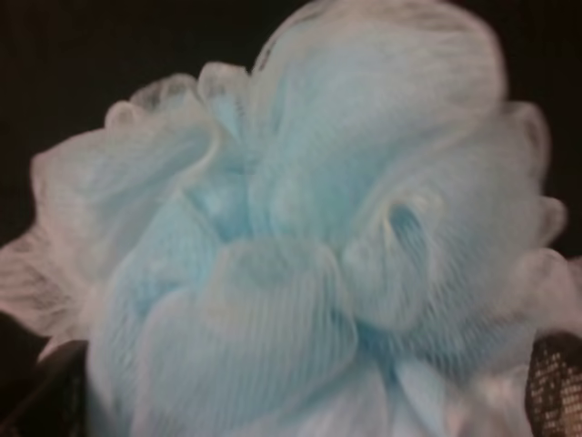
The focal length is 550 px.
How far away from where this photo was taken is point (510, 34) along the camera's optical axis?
215 millimetres

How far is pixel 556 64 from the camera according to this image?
214 millimetres

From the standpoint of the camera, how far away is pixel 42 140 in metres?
0.217

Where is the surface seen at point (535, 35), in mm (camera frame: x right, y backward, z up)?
(96, -215, 72)

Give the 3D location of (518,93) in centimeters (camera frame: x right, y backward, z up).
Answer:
(8.8, -21.3, 5.0)

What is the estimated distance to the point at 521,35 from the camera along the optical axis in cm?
21.5

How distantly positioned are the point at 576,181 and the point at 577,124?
22 mm

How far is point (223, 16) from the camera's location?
22.1cm

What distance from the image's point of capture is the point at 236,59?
0.217 meters

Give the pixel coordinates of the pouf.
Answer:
[310, 227]

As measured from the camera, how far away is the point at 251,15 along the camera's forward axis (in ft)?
0.723

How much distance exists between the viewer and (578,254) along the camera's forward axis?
8.05 inches
